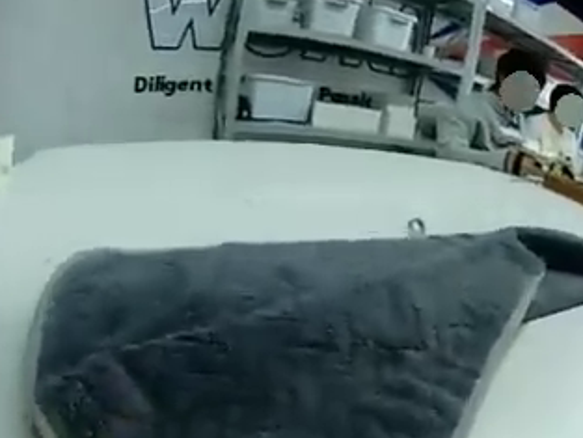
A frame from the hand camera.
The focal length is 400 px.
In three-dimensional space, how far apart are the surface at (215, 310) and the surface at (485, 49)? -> 366 centimetres
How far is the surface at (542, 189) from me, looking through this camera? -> 108 centimetres
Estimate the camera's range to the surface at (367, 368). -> 18 centimetres
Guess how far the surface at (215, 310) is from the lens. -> 23 centimetres
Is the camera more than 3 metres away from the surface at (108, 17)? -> no
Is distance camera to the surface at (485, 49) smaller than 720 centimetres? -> yes
